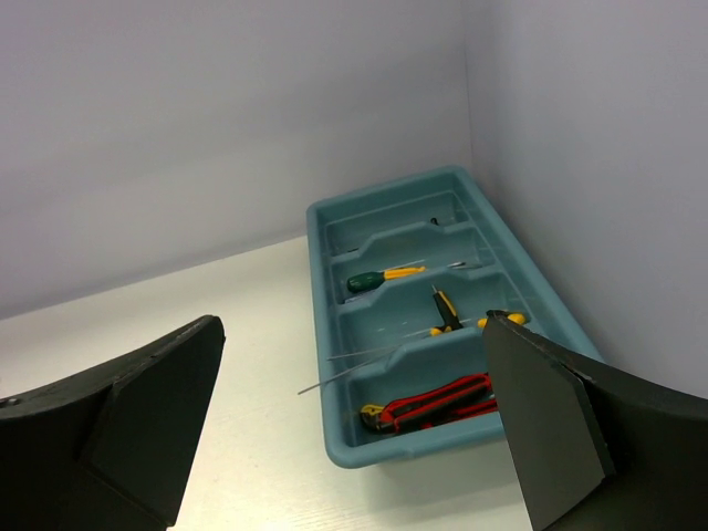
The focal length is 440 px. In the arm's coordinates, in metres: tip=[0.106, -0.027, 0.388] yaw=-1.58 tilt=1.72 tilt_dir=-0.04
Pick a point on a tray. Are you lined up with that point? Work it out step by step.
Tray: pixel (413, 444)
Spot straight below the gripper: below the image
Offset right in the image ≈ -0.011 m
Offset up in the image ≈ 0.108 m
Image right, in the arm's axes = (cos(yaw), sin(yaw)) = (cos(-1.58), sin(-1.58)) = (-0.009, -1.000)
Image up, in the arm's axes = (-sin(yaw), cos(yaw)) = (1.000, -0.009)
Move = offset right * image right + offset up * image up = -0.011 * (-0.009, -1.000) + 0.108 * (1.000, -0.009) = (0.108, 0.010) m
Target = tip + move = (0.106, -0.027) + (0.108, 0.010) = (0.214, -0.017) m
Length of the move = sqrt(0.108^2 + 0.010^2) = 0.108 m
Lined up (within 0.02 m)? 0.108 >= 0.02, so no
